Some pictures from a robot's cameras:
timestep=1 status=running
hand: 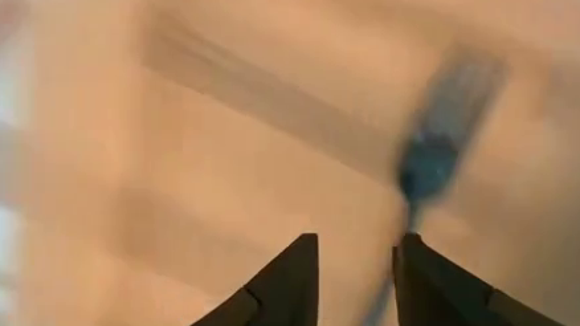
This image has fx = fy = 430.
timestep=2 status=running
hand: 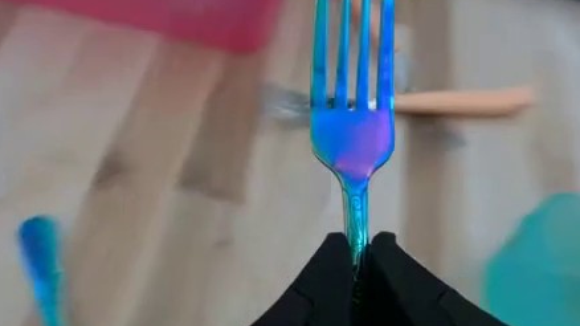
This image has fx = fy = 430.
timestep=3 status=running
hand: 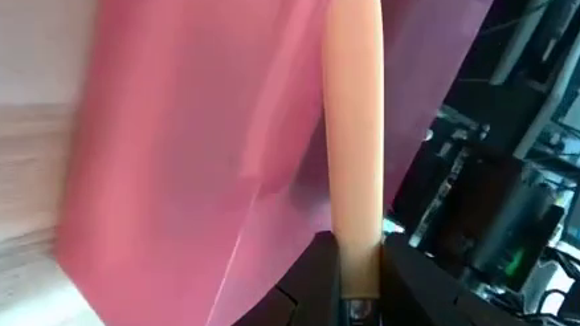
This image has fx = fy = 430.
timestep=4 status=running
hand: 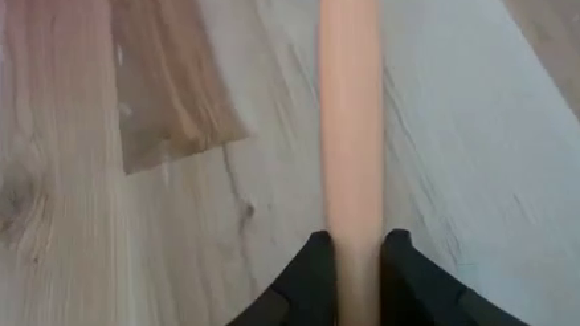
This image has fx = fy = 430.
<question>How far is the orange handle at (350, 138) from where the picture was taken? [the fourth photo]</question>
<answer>Roughly 0.106 m.</answer>
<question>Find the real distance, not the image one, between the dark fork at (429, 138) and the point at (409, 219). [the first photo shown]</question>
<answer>Somewhere around 0.037 m.</answer>
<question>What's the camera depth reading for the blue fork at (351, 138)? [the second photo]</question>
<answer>That's 0.118 m.</answer>
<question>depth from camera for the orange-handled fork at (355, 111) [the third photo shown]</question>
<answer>I'd estimate 0.091 m.</answer>
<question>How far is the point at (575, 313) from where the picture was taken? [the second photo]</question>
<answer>Somewhere near 0.234 m.</answer>
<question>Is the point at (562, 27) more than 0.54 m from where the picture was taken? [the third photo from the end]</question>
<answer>Nope.</answer>
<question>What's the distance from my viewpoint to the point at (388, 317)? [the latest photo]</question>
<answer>It's about 0.088 m away.</answer>
